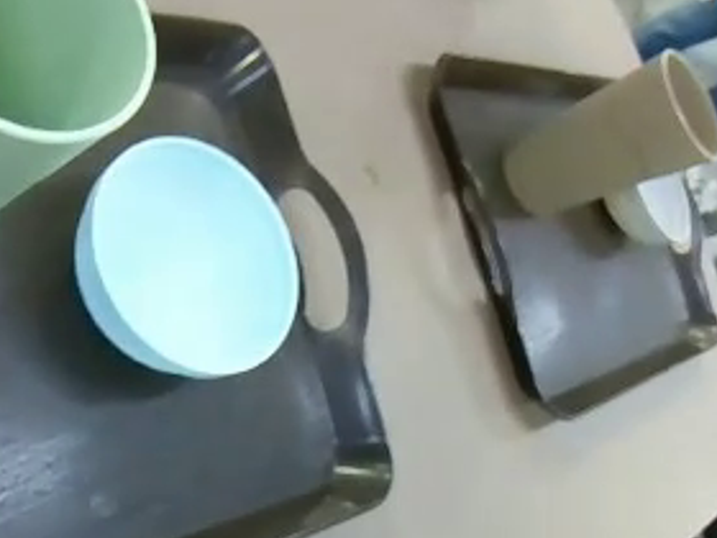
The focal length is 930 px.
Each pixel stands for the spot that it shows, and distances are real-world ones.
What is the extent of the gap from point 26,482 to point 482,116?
488 mm

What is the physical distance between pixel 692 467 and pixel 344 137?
49.7 cm

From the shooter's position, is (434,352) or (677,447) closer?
(434,352)

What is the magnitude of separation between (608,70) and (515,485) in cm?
51.9

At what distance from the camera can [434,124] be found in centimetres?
68.5

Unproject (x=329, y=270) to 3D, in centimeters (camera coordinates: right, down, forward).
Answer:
(-1.7, 0.1, 55.4)

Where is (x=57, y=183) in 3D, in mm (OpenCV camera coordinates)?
(-143, -44, 432)

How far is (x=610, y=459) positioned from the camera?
2.413 ft

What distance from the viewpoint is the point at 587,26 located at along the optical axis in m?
0.965

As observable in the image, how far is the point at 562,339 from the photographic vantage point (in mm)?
721

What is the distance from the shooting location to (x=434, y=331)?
611mm

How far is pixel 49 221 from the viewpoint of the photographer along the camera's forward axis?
0.422 metres

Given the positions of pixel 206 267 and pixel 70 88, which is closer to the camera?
pixel 70 88

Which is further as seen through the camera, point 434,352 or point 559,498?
point 559,498

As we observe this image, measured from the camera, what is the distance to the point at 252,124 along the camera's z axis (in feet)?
1.750

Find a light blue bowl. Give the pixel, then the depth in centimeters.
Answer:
(185, 254), 40.8 centimeters

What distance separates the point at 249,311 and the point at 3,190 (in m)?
0.167

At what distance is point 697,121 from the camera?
684mm
